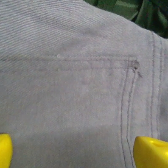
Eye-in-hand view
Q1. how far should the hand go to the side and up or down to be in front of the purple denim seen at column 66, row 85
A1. Shift 0.004 metres to the left and 0.024 metres up.

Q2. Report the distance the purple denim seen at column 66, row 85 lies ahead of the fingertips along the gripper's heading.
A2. The purple denim seen at column 66, row 85: 0.025 metres.

